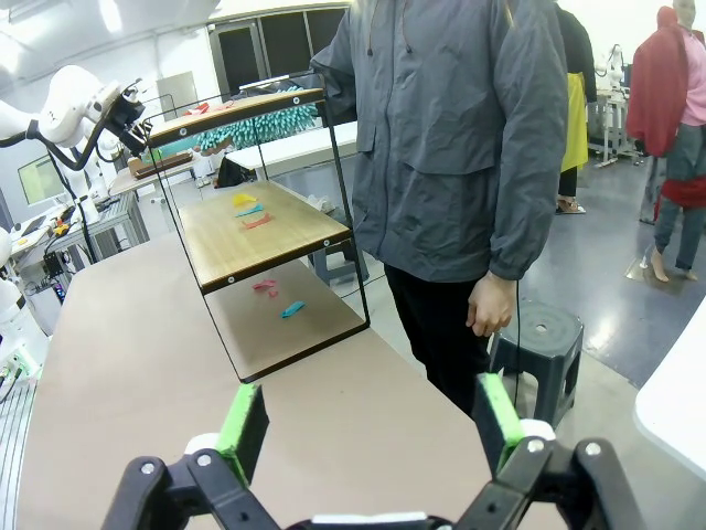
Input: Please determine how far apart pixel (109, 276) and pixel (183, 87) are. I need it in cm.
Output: ~566.0 cm.
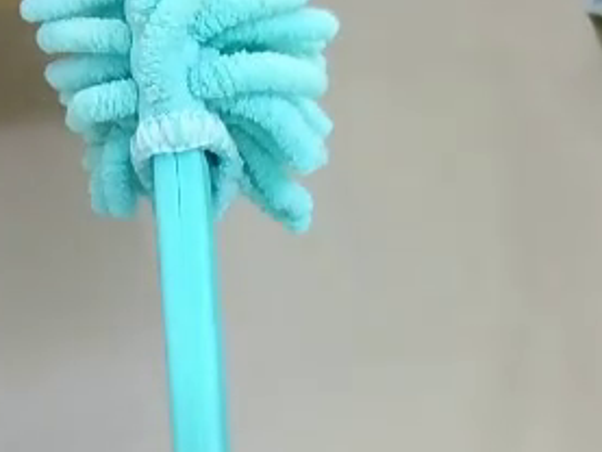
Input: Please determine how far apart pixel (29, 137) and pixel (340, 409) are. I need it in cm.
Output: ~23.7 cm.
